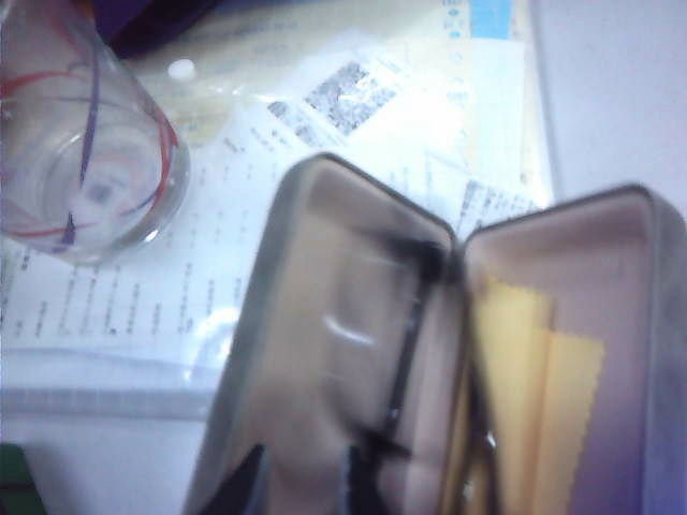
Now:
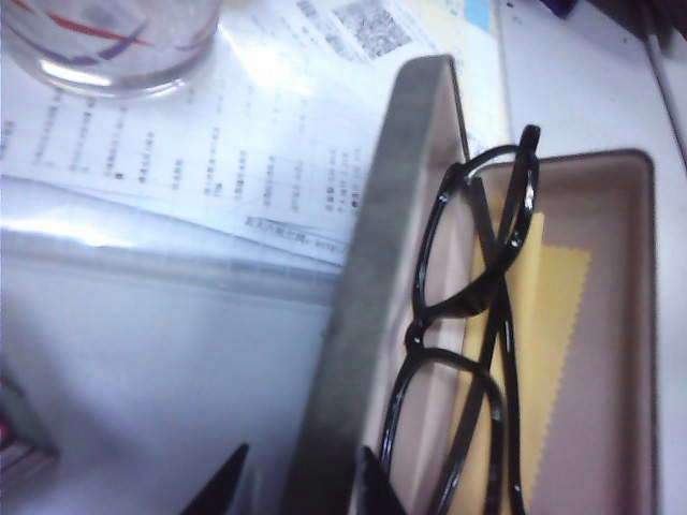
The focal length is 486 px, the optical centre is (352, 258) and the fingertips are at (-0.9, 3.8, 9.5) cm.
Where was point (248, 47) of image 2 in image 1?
[221, 172]
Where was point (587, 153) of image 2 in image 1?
[580, 197]
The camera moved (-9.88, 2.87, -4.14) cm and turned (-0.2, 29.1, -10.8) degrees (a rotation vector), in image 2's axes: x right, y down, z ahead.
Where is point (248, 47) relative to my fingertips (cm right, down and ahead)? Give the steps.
In image 1: (221, 172)
Lens distortion: small
With the camera's turn undone = (221, 172) rotated by (0.2, -29.1, 10.8) degrees = (-89, 82)
Parallax in x = -89 - 248 = -337 px
Pixels from centre = -89 - 352 = -441 px
Depth = (focal length * move right - pixels from centre * move ahead) / parallax = (486 * (-9.88) - (-441) * (-4.14)) / (-337) = (-4801.68 - 1825.74) / (-337) = -6627.42 / (-337) = 19.7 cm
Right of the camera = (x - centre x) * depth / focal length = (248 - 352) * 19.7 / 486 = -4.2 cm
Down from the camera = (y - centre y) * depth / focal length = (47 - 258) * 19.7 / 486 = -8.6 cm
Offset = (right, down, depth) - fingertips = (-4.2, -8.6, 19.7) - (-0.9, 3.8, 9.5) = (-3.3, -12.4, 10.2) cm
Between the fingers? no
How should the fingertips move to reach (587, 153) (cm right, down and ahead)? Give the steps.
In image 1: (580, 197)
Lens distortion: small
With the camera's turn undone = (580, 197) rotated by (0.2, -29.1, 10.8) degrees = (326, 219)
Parallax in x = 326 - 587 = -261 px
Pixels from centre = 326 - 352 = -26 px
Depth = (focal length * move right - pixels from centre * move ahead) / parallax = (486 * (-9.88) - (-26) * (-4.14)) / (-261) = (-4801.68 - 107.64) / (-261) = -4909.32 / (-261) = 18.8 cm
Right of the camera = (x - centre x) * depth / focal length = (587 - 352) * 18.8 / 486 = 9.1 cm
Down from the camera = (y - centre y) * depth / focal length = (153 - 258) * 18.8 / 486 = -4.1 cm
Offset = (right, down, depth) - fingertips = (9.1, -4.1, 18.8) - (-0.9, 3.8, 9.5) = (10.0, -7.9, 9.3) cm
Between the fingers? no
